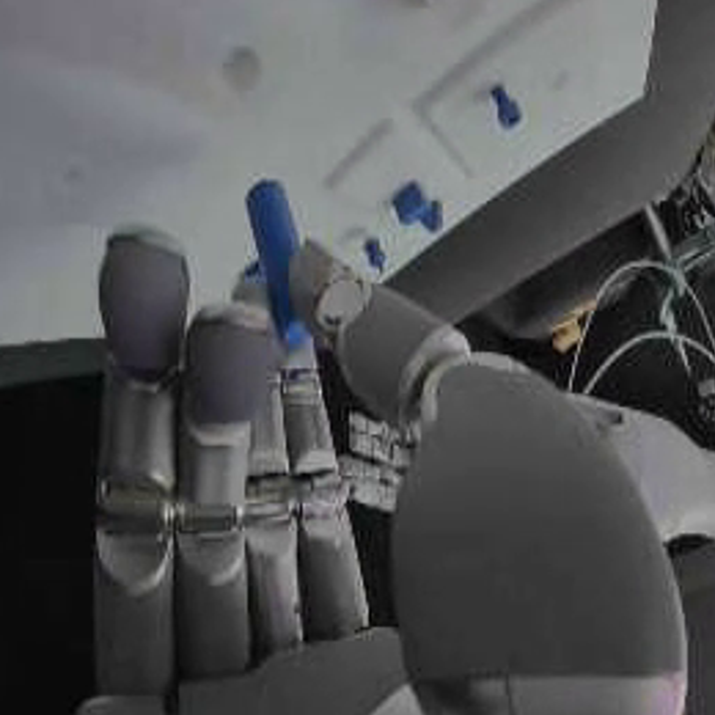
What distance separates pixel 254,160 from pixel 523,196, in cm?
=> approximately 29.2 centimeters
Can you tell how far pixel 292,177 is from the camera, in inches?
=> approximately 8.0 inches
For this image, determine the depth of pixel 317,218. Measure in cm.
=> approximately 24.9 centimeters
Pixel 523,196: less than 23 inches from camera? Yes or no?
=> yes
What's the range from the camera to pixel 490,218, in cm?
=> approximately 37.9 centimeters
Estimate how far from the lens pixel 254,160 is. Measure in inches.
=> approximately 7.0 inches
